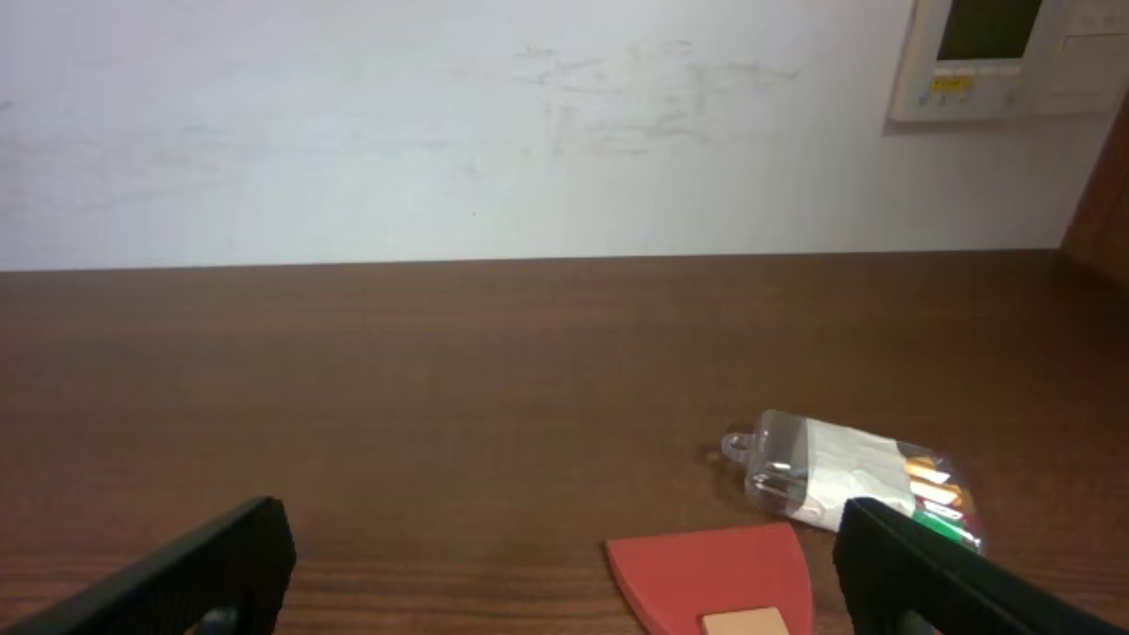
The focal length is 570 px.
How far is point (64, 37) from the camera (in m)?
0.527
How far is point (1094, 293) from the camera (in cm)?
54.0
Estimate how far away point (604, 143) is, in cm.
57.8
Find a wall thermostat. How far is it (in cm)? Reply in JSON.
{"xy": [981, 43], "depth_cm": 52.2}
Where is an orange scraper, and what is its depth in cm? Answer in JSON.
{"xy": [699, 579], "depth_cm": 27.1}
